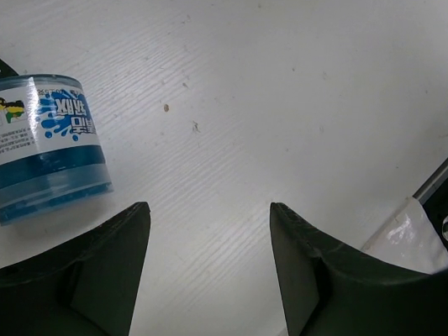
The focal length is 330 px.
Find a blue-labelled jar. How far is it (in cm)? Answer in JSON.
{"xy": [37, 145], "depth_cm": 16.3}
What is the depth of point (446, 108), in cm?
35.6
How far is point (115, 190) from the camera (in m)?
0.233
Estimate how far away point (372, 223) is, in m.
0.309
